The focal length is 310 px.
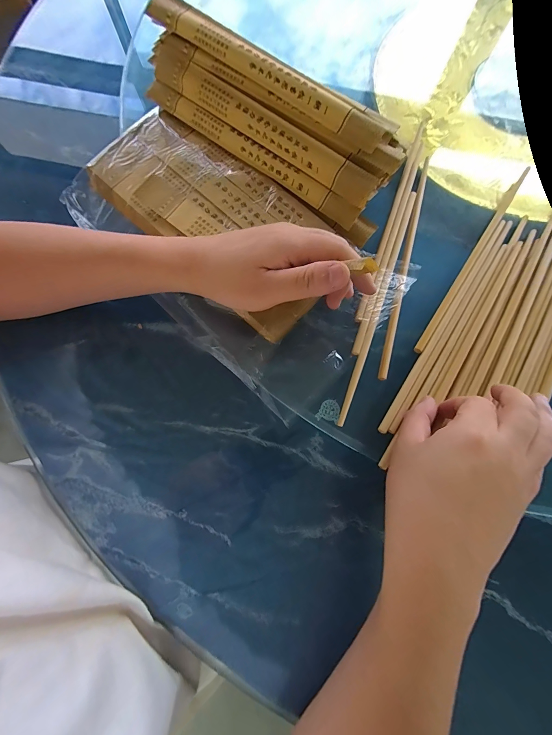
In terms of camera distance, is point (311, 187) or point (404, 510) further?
point (311, 187)

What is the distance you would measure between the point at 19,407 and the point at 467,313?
454mm

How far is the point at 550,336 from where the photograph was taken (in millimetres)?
291

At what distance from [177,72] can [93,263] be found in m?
0.231

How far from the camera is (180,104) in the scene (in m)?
0.321

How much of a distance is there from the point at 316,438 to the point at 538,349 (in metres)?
0.225

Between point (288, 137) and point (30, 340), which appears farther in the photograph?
point (30, 340)

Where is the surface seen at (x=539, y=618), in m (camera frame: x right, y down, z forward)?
(0.236, 0.225, 0.275)

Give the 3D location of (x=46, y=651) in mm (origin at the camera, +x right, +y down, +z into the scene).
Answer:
(-150, 186, 200)

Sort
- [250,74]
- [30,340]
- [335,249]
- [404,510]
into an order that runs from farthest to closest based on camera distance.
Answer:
[30,340] → [250,74] → [335,249] → [404,510]

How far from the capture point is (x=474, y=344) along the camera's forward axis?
11.26 inches

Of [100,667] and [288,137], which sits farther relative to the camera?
[288,137]

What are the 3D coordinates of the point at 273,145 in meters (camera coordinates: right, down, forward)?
(-0.003, -0.217, 0.300)

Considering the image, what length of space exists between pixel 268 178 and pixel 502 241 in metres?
0.249

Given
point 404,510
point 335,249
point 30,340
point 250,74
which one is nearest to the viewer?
point 404,510

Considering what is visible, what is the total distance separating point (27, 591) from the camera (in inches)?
7.76

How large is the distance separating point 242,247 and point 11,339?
0.272 metres

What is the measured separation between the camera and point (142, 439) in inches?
12.08

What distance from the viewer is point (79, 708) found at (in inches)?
7.37

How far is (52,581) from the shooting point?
0.709 ft

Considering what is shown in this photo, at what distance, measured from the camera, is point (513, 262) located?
1.010ft

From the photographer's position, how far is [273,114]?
0.954 feet

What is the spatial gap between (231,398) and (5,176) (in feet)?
1.270
